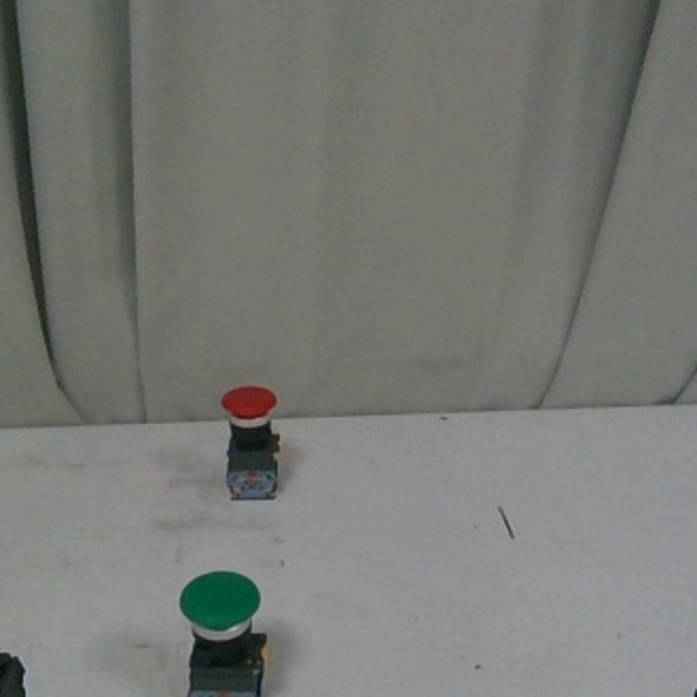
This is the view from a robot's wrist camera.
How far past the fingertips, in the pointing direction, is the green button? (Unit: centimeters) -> ~23.9 cm
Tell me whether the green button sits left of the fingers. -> Yes
